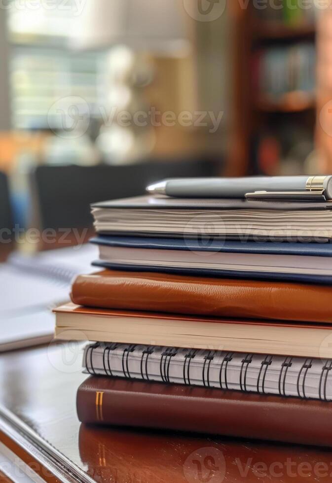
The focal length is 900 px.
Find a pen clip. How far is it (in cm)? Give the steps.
Pixel: (287, 195)
Edges: (245, 196), (324, 195)
Span in pixels = √((324 − 245)² + (196 − 195)²) = 79 px
Physical span ≈ 4.0 cm
Depth = focal length × physical span / span in pixels = 900 × 4.0 / 79 = 45.6 cm
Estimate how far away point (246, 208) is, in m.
0.458
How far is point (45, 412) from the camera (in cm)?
48.4
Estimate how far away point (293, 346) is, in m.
0.452
